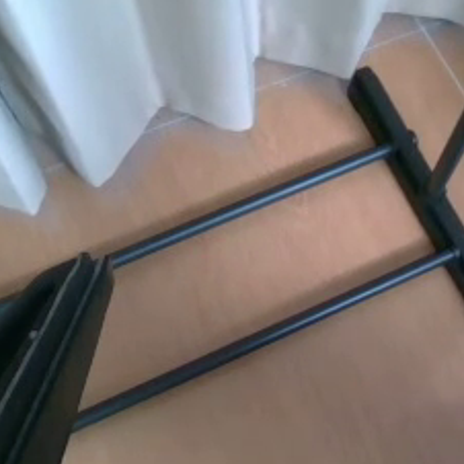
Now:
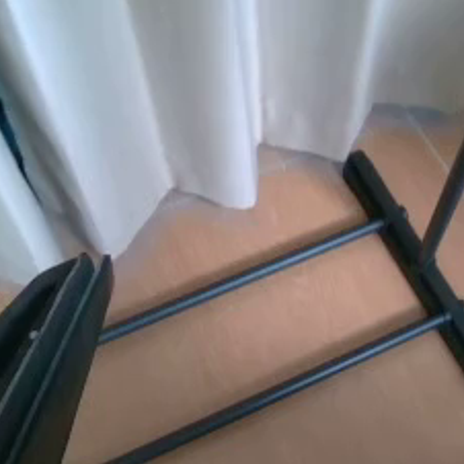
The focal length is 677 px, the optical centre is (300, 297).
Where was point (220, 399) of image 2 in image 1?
[216, 337]
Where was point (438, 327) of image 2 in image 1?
[446, 263]
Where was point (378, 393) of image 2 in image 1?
[381, 332]
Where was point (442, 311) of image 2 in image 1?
[451, 246]
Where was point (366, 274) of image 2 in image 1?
[371, 204]
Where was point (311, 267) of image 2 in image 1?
[312, 196]
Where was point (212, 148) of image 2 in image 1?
[206, 65]
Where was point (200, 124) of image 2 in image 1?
[192, 38]
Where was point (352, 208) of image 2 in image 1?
[357, 131]
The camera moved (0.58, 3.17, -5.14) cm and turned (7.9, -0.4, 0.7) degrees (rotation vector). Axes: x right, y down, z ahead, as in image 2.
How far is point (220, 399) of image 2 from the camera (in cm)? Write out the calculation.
Match in image 1: (216, 337)
Lens distortion: small
With the camera's turn undone = (216, 337) rotated by (-7.9, 0.4, -0.7) degrees = (220, 433)
Parallax in y = 433 - 399 = 34 px
Pixels from centre = 433 - 297 = 136 px
Depth = (focal length * move down - pixels from centre * move ahead) / parallax = (677 * 3.17 - 136 * (-5.14)) / 34 = (2146.09 - (-699.04)) / 34 = 2845.13 / 34 = 83.7 cm
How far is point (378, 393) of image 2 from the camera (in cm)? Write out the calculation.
Match in image 1: (381, 332)
Lens distortion: small
With the camera's turn undone = (381, 332) rotated by (-7.9, 0.4, -0.7) degrees = (388, 426)
Parallax in y = 426 - 393 = 33 px
Pixels from centre = 426 - 297 = 129 px
Depth = (focal length * move down - pixels from centre * move ahead) / parallax = (677 * 3.17 - 129 * (-5.14)) / 33 = (2146.09 - (-663.06)) / 33 = 2809.15 / 33 = 85.1 cm
